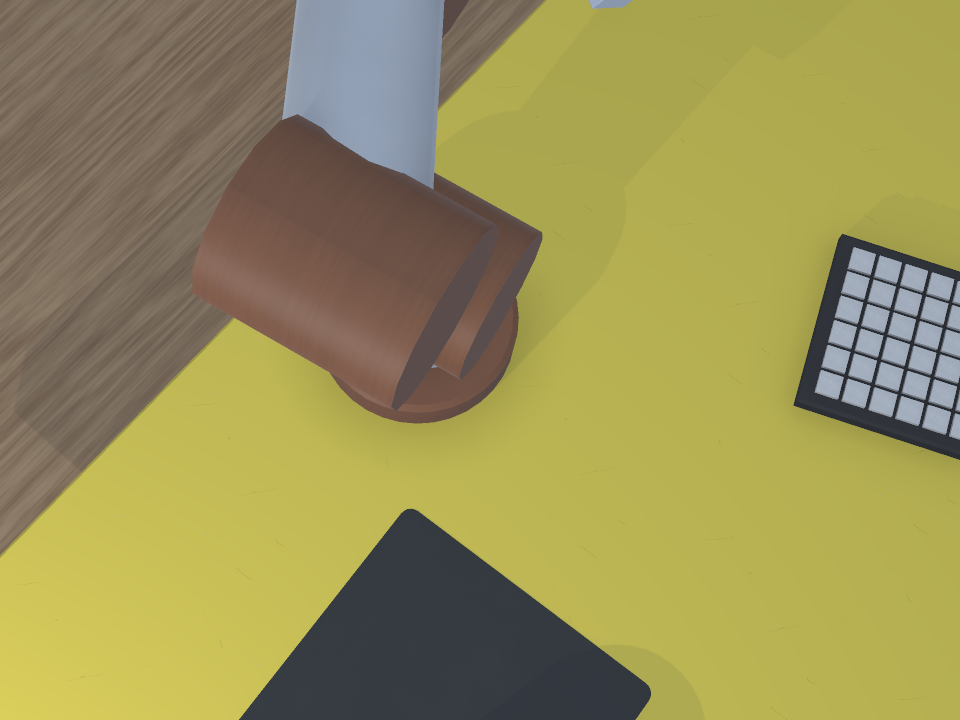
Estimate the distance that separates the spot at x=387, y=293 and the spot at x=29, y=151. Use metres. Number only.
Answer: 1.351
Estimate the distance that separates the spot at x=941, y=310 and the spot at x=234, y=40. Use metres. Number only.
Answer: 1.167
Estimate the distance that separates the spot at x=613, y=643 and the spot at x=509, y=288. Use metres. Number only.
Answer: 0.252
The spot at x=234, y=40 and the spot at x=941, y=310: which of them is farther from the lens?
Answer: spot at x=234, y=40
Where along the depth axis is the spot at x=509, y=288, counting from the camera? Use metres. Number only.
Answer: 0.949
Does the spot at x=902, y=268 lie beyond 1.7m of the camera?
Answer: Nope.
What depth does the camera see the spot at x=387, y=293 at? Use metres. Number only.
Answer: 0.717
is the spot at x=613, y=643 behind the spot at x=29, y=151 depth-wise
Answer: Nope.
